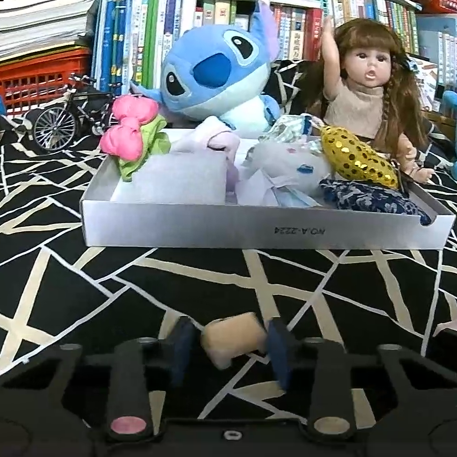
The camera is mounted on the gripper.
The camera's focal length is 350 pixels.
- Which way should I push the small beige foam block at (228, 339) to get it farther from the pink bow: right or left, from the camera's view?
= right
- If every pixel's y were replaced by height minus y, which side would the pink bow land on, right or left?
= left
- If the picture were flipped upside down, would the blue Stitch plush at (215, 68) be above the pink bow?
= no
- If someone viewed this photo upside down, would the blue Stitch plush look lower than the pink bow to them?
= yes
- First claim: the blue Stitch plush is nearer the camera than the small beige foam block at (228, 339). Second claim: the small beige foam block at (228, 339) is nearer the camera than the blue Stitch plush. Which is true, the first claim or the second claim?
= the second claim
